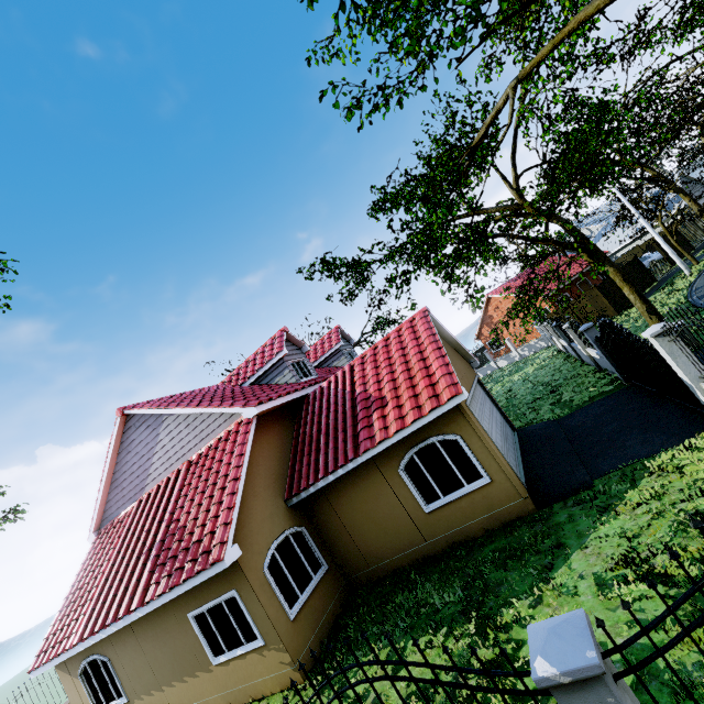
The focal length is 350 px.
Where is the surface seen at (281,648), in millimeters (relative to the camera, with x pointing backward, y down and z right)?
(-8141, 6856, -1641)

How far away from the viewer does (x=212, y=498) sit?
32.4ft

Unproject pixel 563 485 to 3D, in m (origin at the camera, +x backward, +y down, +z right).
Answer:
(-8.45, 3.21, 5.08)

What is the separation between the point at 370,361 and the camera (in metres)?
12.2

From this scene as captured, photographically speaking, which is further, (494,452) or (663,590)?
(494,452)

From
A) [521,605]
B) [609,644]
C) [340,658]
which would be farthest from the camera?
[340,658]

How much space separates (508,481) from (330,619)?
19.8 ft

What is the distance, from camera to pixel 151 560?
33.0 ft

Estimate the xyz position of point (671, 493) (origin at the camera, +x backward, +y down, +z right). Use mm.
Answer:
(-6426, 2580, 5833)

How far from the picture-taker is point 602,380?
45.6ft

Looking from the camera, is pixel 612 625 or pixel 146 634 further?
pixel 146 634

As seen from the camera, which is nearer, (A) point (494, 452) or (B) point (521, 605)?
(B) point (521, 605)

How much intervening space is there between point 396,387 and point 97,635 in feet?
36.3

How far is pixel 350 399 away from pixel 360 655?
6.33 metres

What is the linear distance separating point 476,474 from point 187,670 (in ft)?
30.6

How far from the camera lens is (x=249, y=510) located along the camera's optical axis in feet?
31.2

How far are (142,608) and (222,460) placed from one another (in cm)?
402

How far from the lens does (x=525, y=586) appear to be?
6.48m

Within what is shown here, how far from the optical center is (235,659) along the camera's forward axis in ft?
28.6

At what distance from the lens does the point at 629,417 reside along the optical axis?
10.0 meters

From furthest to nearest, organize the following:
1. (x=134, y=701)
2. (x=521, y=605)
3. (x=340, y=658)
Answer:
(x=134, y=701)
(x=340, y=658)
(x=521, y=605)

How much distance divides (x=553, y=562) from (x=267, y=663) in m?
6.94

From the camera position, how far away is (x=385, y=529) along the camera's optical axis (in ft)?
33.0
